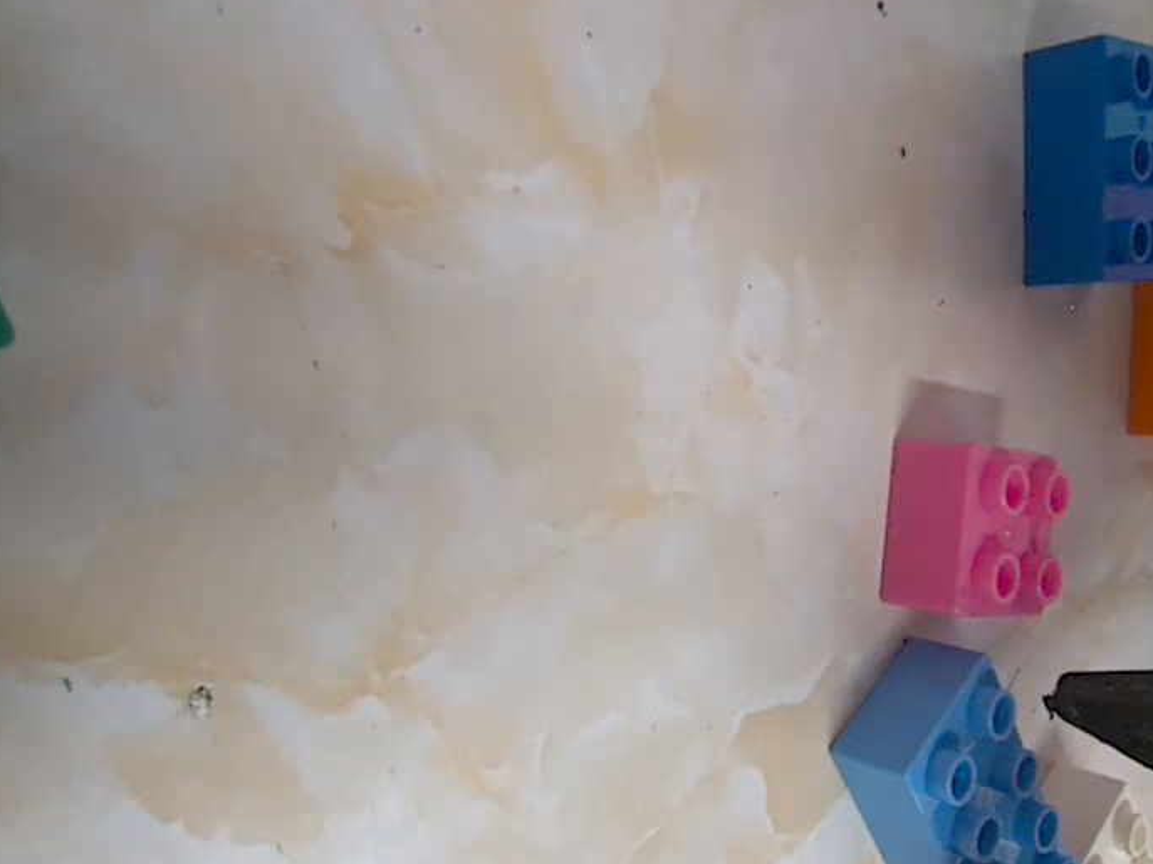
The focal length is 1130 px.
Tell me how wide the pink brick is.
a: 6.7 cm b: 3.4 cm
b: 3.4 cm
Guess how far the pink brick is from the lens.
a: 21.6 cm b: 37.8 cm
a: 21.6 cm
